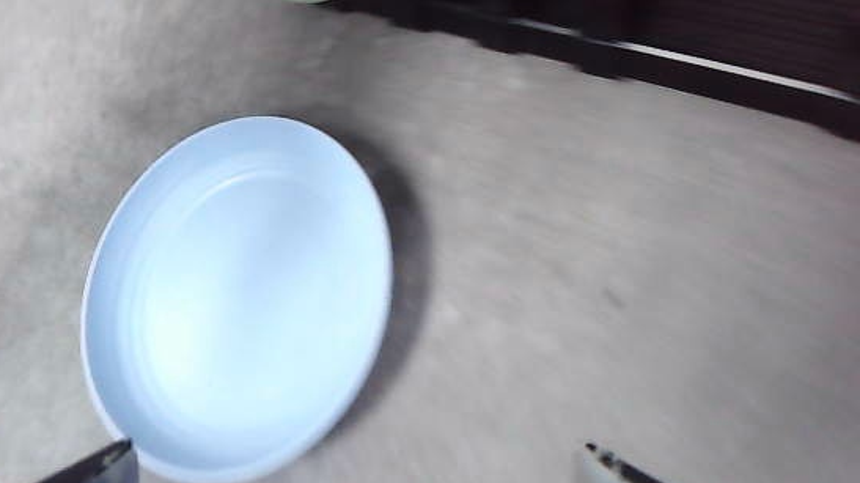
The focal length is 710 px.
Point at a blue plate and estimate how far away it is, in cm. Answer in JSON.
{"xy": [239, 293], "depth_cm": 40.0}
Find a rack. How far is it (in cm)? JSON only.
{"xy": [735, 65], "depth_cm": 29.5}
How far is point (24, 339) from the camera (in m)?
0.472
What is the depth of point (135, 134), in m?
0.467
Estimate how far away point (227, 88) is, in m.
0.442
